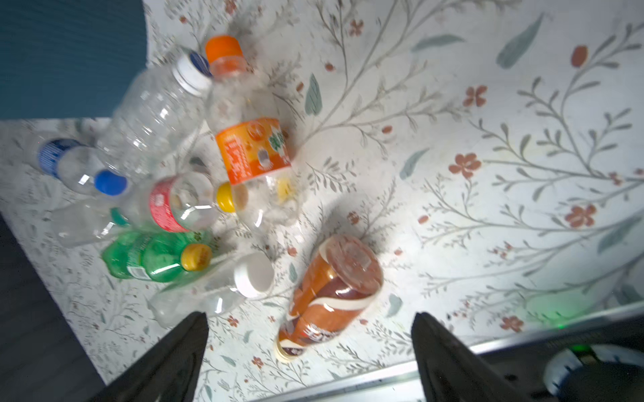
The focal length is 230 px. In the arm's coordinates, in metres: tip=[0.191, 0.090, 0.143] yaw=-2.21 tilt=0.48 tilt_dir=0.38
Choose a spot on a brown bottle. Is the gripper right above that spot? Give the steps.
Brown bottle: at (340, 283)
Spot straight below the gripper: (365, 222)
Gap right in the image ≈ -0.005 m
Gap up in the image ≈ -0.025 m
Image right, in the arm's axes = (cos(yaw), sin(yaw)) = (cos(-2.21), sin(-2.21)) = (-0.597, -0.803)
Image up, in the arm's axes = (-sin(yaw), cos(yaw)) = (0.803, -0.597)
Move = gap right × image right + gap up × image up = -0.005 × (-0.597, -0.803) + (-0.025) × (0.803, -0.597) = (-0.017, 0.019) m
New position = tip + move = (0.191, 0.090) + (-0.017, 0.019) = (0.174, 0.109) m
Length of the move = √((-0.017)² + 0.019²) = 0.025 m
Lined up (within 0.02 m)? 0.025 ≥ 0.02, so no
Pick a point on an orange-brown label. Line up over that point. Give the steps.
Orange-brown label: at (251, 143)
Spot straight below the gripper: (365, 222)
Gap right in the image ≈ -0.082 m
Gap up in the image ≈ 0.070 m
Image right, in the arm's axes = (cos(yaw), sin(yaw)) = (cos(-2.21), sin(-2.21)) = (-0.597, -0.803)
Image up, in the arm's axes = (-sin(yaw), cos(yaw)) = (0.803, -0.597)
Move = gap right × image right + gap up × image up = -0.082 × (-0.597, -0.803) + 0.070 × (0.803, -0.597) = (0.105, 0.024) m
New position = tip + move = (0.191, 0.090) + (0.105, 0.024) = (0.296, 0.114) m
Length of the move = √(0.105² + 0.024²) = 0.108 m
Already lined up (within 0.02 m)? 0.108 ≥ 0.02, so no
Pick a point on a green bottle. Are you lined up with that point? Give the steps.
Green bottle: at (148, 257)
Spot straight below the gripper: (365, 222)
Gap right in the image ≈ -0.236 m
Gap up in the image ≈ -0.052 m
Image right, in the arm's axes = (cos(yaw), sin(yaw)) = (cos(-2.21), sin(-2.21)) = (-0.597, -0.803)
Image up, in the arm's axes = (-sin(yaw), cos(yaw)) = (0.803, -0.597)
Move = gap right × image right + gap up × image up = -0.236 × (-0.597, -0.803) + (-0.052) × (0.803, -0.597) = (0.099, 0.221) m
New position = tip + move = (0.191, 0.090) + (0.099, 0.221) = (0.290, 0.311) m
Length of the move = √(0.099² + 0.221²) = 0.242 m
Lined up (within 0.02 m)? 0.242 ≥ 0.02, so no
